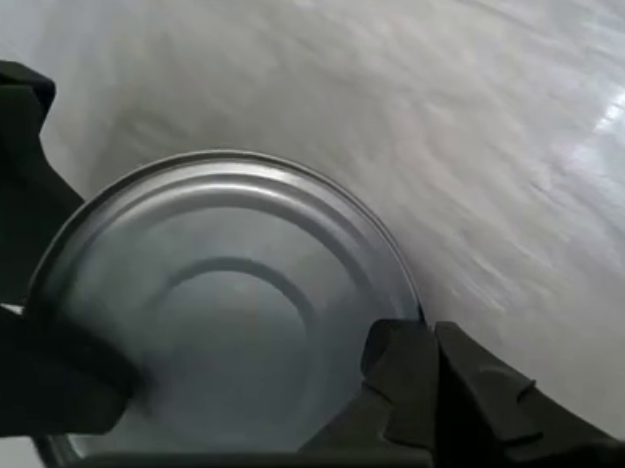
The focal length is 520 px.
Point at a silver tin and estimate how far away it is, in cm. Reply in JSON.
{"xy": [225, 265], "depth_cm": 11.2}
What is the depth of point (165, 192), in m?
0.11
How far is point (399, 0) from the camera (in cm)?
13.3
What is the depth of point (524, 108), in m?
0.12
